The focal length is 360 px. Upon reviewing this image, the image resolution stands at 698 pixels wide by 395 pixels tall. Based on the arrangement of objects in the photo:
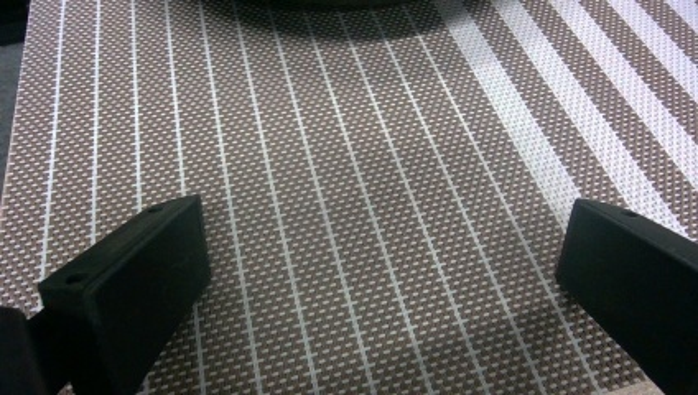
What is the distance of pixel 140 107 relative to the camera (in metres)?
0.118

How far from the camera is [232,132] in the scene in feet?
0.373

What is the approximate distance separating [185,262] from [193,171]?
0.040 m

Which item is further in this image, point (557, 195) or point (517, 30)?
point (517, 30)

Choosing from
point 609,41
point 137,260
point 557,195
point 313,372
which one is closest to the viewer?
point 137,260

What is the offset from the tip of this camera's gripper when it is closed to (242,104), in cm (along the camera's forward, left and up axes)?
(0.5, 4.5, 3.8)

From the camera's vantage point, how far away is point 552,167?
4.28 inches

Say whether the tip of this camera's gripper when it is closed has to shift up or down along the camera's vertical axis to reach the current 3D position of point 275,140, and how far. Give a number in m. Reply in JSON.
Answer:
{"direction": "up", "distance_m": 0.025}

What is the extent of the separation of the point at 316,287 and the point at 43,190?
0.284 feet

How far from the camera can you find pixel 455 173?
0.108 metres

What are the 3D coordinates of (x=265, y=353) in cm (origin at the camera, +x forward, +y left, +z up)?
(8.6, 2.0, -3.8)

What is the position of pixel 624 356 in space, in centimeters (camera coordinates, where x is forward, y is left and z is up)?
(8.6, -6.7, -3.8)

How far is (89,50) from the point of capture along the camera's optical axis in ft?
0.422

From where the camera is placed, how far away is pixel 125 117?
116 millimetres

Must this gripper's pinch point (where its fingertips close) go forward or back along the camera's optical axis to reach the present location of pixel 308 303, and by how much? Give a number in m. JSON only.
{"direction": "back", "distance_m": 0.022}

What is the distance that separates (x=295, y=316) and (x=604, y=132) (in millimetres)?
112

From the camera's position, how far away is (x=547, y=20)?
13.7cm

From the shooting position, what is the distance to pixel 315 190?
0.344ft

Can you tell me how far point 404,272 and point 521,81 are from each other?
0.265 feet

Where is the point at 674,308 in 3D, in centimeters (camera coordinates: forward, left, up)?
(5.9, -5.4, -1.8)

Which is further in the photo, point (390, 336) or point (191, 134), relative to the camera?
point (191, 134)

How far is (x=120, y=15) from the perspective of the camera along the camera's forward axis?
13.6 cm

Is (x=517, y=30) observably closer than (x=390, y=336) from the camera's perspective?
No

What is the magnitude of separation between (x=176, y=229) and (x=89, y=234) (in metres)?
0.044

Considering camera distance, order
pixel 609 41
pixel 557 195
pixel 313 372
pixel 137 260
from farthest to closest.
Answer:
pixel 609 41
pixel 557 195
pixel 313 372
pixel 137 260

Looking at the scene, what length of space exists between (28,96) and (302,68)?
9.2cm

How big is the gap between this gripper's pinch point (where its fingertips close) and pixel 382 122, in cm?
3.2
